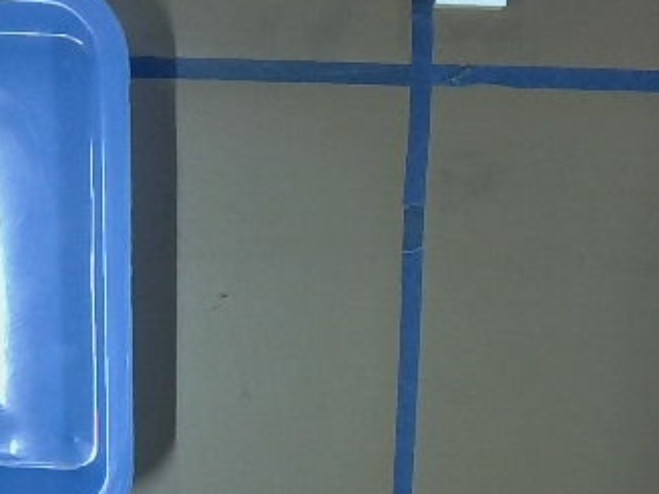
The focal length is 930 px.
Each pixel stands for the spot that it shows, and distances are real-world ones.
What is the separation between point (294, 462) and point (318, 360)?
57 millimetres

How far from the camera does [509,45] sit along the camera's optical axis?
441 mm

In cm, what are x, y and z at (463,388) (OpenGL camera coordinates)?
(6.8, -7.2, -46.8)

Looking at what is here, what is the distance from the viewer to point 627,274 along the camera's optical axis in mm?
454

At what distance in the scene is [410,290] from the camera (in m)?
0.461

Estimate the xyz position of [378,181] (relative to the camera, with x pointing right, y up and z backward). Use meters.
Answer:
(0.024, 0.031, -0.454)

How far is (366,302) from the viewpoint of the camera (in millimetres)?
464

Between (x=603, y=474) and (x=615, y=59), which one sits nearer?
(x=615, y=59)

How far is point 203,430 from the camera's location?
0.479 metres

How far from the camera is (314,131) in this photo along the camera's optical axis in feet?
1.483

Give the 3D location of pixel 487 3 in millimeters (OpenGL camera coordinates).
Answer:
(70, 108, -419)

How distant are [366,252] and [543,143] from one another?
0.100 meters

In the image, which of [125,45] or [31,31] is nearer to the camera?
[125,45]

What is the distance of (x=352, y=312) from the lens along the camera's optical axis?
1.525 ft

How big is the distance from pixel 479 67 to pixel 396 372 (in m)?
0.155

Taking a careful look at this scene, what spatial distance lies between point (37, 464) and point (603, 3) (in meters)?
0.362

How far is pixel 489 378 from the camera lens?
1.531 ft

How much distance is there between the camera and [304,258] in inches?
18.18

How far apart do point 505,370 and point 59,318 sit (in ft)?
0.737

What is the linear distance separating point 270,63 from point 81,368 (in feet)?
0.587
